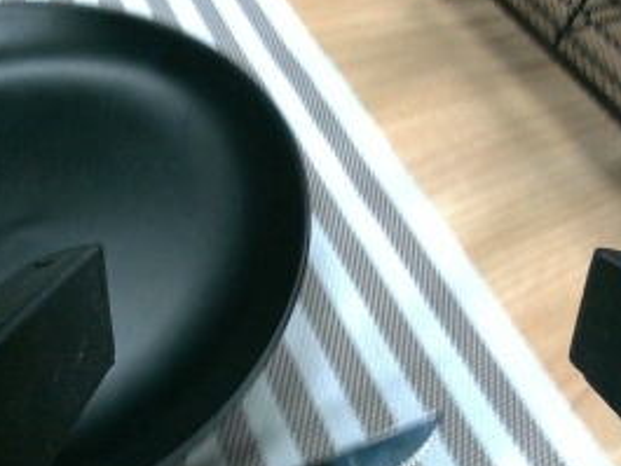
Could you tell me how far apart pixel column 146, row 460 and pixel column 242, row 97 really are? Use a full sentence.
The 3D distance between pixel column 146, row 460 and pixel column 242, row 97 comes to 5.5 inches.
Please report the distance between the lens and the plate at column 33, row 146. Use a full sentence. (Use "none" if it's out of view.)
Looking through the camera, the plate at column 33, row 146 is about 8.0 inches away.
Of the two, pixel column 474, row 204 and the mat at column 408, row 310, which is closest to the camera? Use a full sentence. (Use "none" if it's out of view.)
Pixel column 474, row 204 and the mat at column 408, row 310 differ in depth, and the closer of them is the mat at column 408, row 310.
